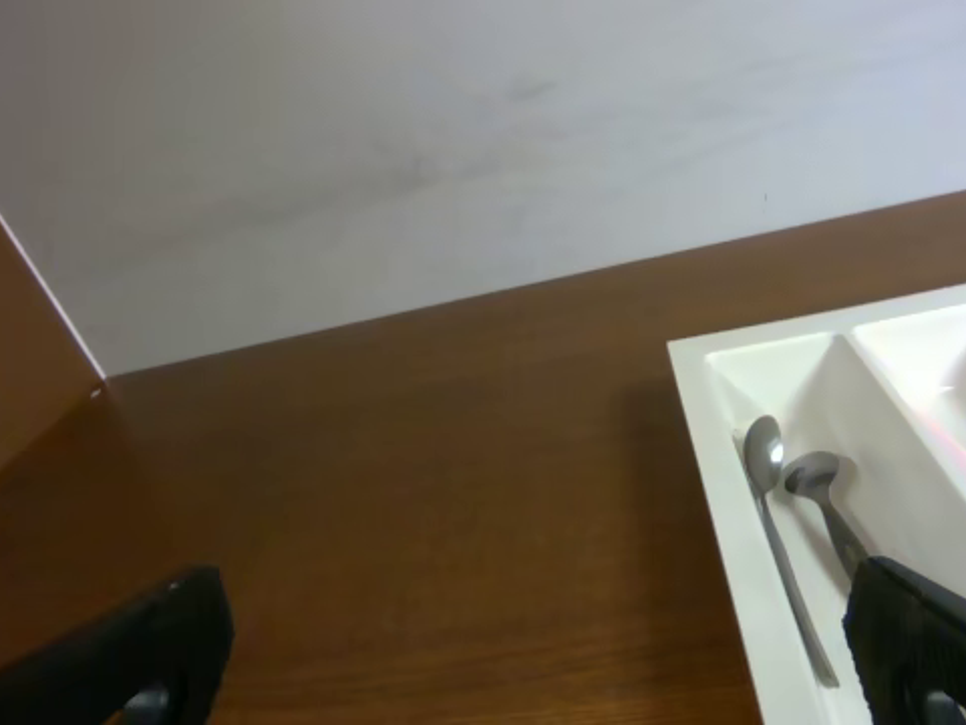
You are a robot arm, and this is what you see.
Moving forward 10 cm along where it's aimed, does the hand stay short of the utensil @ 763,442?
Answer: Yes.
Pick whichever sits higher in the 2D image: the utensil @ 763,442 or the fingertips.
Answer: The utensil @ 763,442.
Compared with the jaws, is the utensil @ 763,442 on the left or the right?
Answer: Right.
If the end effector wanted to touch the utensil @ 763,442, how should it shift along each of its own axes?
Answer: Right: 11.0 cm, then down: 10.6 cm, then forward: 20.6 cm.
